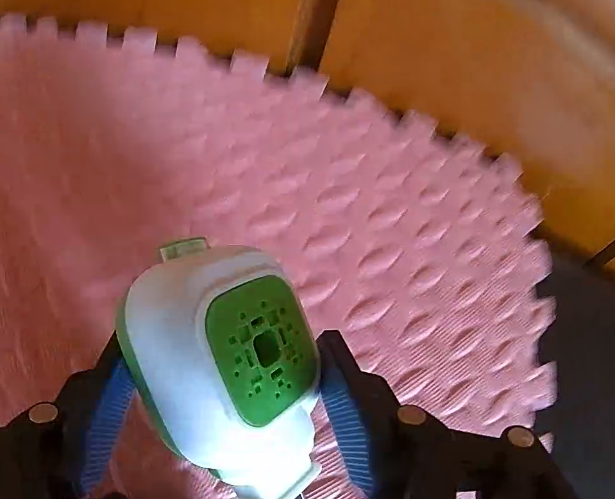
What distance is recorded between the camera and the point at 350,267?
0.209 m

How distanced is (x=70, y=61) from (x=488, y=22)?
0.983 feet

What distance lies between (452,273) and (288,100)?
0.513 ft

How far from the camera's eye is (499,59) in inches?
9.20

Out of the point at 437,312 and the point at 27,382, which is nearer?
the point at 27,382

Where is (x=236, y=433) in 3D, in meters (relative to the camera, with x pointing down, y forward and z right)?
(0.042, 0.081, -0.014)

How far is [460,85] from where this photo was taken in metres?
0.260

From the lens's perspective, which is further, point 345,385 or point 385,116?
point 385,116

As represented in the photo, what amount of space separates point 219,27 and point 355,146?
0.136m

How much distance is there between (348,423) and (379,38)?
248 mm

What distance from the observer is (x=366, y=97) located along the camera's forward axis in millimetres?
285

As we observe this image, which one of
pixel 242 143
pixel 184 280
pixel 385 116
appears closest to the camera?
pixel 184 280

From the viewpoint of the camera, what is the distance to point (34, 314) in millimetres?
148

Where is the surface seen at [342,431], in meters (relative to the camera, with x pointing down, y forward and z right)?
(0.042, 0.085, 0.010)

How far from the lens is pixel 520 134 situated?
280 mm

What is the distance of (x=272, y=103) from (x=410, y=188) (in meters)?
0.108

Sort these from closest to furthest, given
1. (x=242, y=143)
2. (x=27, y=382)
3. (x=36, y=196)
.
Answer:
(x=27, y=382) < (x=36, y=196) < (x=242, y=143)

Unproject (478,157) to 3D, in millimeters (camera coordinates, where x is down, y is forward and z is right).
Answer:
(-70, 290, 140)

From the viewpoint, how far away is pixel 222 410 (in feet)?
0.263

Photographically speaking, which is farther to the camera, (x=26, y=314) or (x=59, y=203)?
(x=59, y=203)

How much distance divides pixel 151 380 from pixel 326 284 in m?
0.127

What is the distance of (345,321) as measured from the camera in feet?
0.633

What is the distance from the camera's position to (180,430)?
3.17 inches
